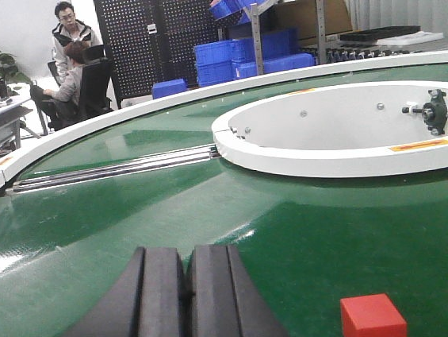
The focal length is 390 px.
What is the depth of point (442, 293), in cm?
34.8
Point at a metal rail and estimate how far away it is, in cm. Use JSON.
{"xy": [114, 168], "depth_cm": 89.4}
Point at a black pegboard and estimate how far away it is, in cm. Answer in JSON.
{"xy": [146, 40], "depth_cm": 445.6}
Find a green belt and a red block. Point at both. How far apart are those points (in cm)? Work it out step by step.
Green belt: pixel (100, 238), depth ≈ 57.1 cm
Red block: pixel (373, 329), depth ≈ 28.3 cm
Gap in the image plane ≈ 25.9 cm
Depth gap = 57.1 - 28.3 = 28.8 cm
Distance = sqrt(gap in the image plane^2 + depth gap^2) = sqrt(25.9^2 + 28.8^2) = 38.7 cm
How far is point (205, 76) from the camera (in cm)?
358.7
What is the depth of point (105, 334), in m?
0.080
